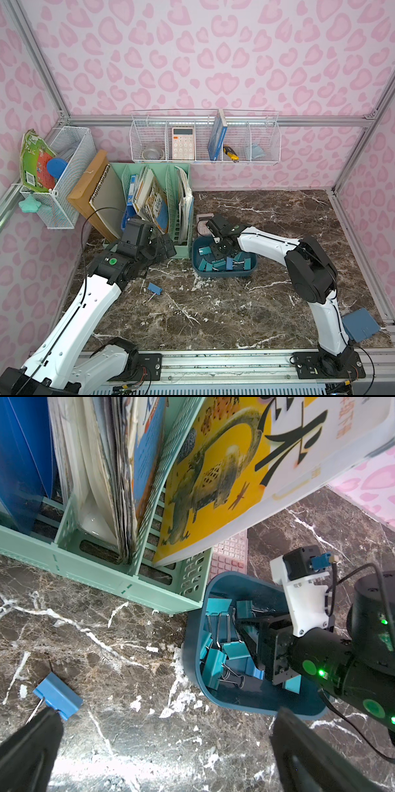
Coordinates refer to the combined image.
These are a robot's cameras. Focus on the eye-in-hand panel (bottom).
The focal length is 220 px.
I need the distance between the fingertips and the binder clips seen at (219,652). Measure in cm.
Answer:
24.5
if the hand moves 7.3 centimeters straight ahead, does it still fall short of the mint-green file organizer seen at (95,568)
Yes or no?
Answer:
Yes
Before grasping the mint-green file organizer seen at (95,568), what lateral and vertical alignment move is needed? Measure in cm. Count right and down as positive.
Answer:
(-6.9, -1.0)
